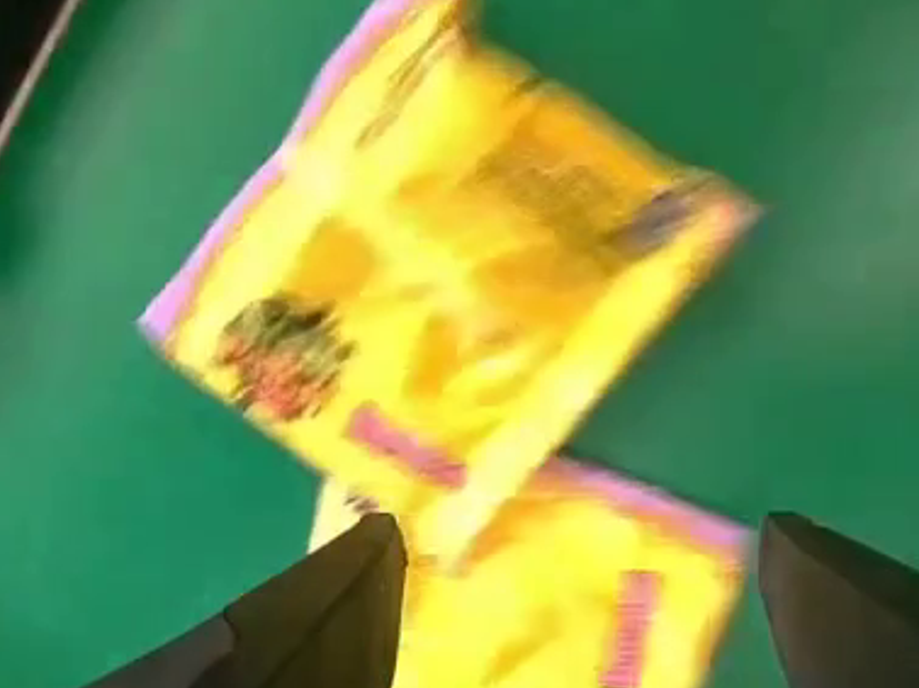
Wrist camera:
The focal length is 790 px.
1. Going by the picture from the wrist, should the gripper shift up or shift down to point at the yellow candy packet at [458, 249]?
Up
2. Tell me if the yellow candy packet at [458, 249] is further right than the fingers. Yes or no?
No
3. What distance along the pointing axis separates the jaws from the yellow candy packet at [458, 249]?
0.040m
